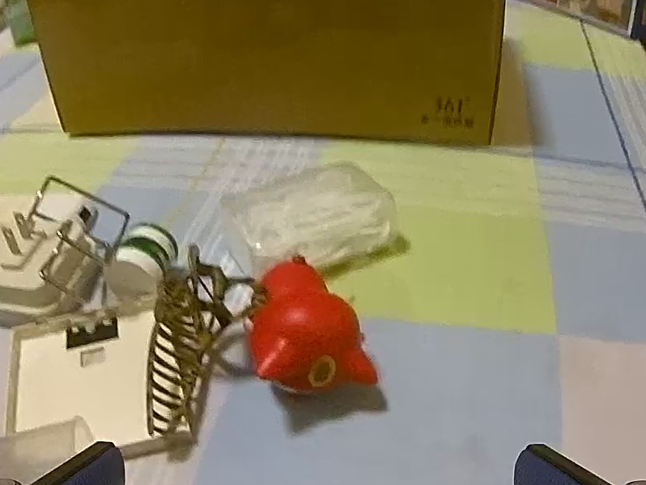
I want to know how far the red toy is from the camera.
Answer: about 23.6 cm
What's the actual width across the red toy?
Answer: about 4.5 cm
